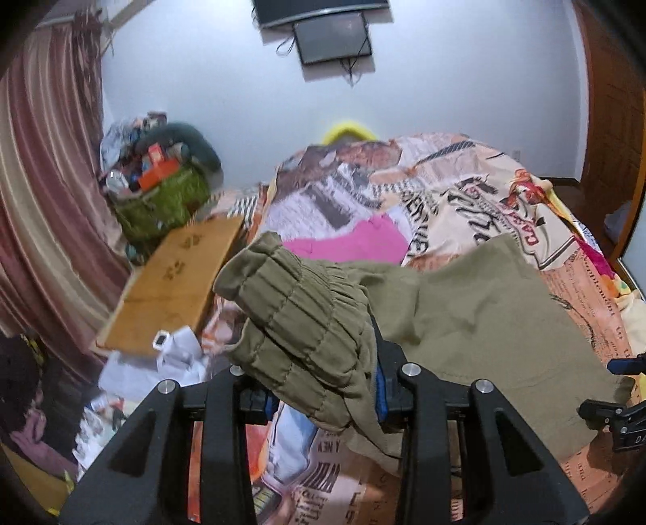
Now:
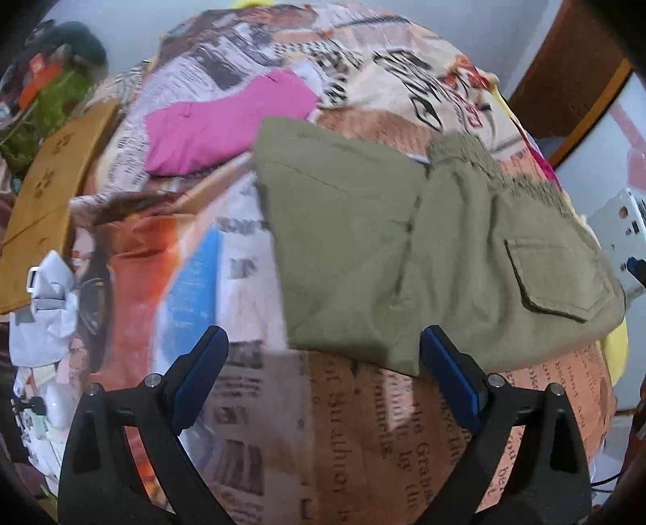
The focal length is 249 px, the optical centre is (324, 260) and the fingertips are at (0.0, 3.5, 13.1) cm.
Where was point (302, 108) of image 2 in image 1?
[398, 254]
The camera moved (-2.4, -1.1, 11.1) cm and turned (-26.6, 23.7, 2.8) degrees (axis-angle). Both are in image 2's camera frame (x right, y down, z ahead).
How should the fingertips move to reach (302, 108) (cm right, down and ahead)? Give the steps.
Same point in image 1: (398, 254)
Lens distortion: too large to triangulate
Depth ≈ 27.0 cm
Right of the camera ≈ -2.7 cm
Down from the camera ≈ -19.0 cm
From the fingertips = (right, down, depth) - fingertips = (-2.7, -19.0, 27.0) - (0.0, 3.5, 13.1) = (-2.7, -22.5, 13.9) cm
Would closing now pinch that exact spot? no
